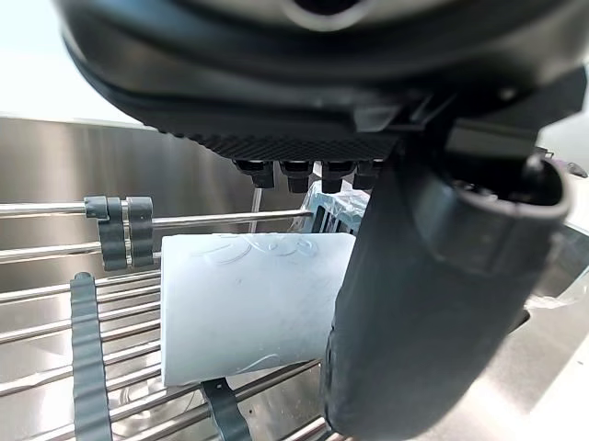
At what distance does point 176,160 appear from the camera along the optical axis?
31.3cm

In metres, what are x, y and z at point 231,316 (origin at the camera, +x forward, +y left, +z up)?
(0.093, 0.027, -0.028)

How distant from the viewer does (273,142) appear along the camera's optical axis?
0.213ft

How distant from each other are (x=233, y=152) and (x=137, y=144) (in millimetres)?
277

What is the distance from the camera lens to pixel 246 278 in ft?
0.328

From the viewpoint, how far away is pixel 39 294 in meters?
0.151

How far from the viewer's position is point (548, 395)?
0.379 feet

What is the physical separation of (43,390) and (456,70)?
0.584ft

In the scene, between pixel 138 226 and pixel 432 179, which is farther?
pixel 138 226

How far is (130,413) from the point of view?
0.331 feet

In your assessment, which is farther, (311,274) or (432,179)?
(311,274)

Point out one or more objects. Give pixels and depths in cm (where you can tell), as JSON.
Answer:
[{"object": "wire rack", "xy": [115, 230]}, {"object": "pale cup", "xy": [249, 308], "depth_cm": 9.5}]

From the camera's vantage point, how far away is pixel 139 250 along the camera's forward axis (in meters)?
0.166

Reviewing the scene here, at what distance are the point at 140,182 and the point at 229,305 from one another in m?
0.274

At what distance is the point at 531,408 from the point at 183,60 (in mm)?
160

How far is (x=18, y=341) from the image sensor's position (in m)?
0.132

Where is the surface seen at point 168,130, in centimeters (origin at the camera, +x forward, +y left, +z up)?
(6.0, 3.1, 2.3)
